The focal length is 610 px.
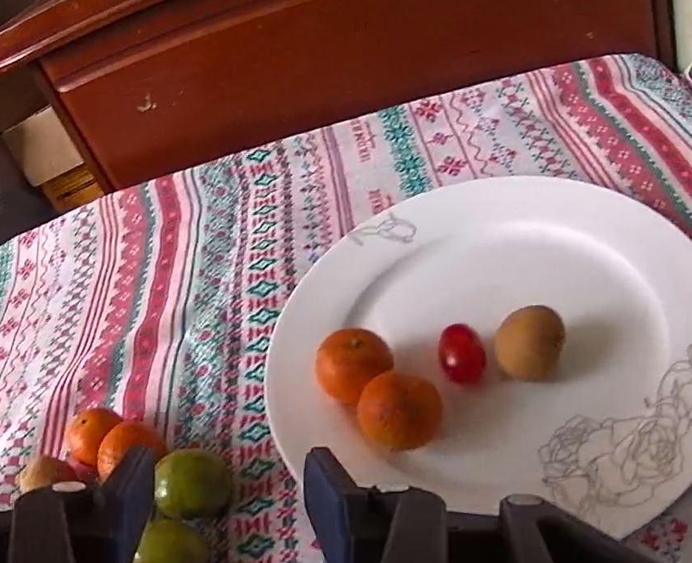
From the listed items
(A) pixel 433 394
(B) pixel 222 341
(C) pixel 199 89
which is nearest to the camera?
(A) pixel 433 394

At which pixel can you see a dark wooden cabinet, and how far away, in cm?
(355, 12), 36.4 cm

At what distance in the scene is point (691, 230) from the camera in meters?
0.268

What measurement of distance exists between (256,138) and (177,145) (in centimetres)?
5.9

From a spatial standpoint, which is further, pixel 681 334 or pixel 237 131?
pixel 237 131

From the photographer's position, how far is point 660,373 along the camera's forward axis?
216 millimetres

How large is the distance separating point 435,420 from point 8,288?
0.346 m

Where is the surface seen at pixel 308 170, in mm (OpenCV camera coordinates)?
(-24, -73, 394)

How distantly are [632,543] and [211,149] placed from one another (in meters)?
0.365

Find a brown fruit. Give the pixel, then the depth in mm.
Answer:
(527,341), 227 mm

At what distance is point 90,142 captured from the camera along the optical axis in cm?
41.9

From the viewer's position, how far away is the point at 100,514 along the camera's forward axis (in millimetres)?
89

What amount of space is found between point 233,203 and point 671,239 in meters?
0.266

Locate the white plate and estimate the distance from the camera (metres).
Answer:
[598, 291], 0.257 metres

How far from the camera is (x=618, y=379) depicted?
0.222 metres

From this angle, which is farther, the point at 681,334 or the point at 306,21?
the point at 306,21

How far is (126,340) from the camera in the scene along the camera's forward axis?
0.318 meters

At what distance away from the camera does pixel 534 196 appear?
30.1 cm

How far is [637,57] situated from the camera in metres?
0.375

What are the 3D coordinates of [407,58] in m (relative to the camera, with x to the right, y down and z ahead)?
(0.045, -0.147, 0.385)

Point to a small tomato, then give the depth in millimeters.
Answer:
(461, 353), 235 millimeters
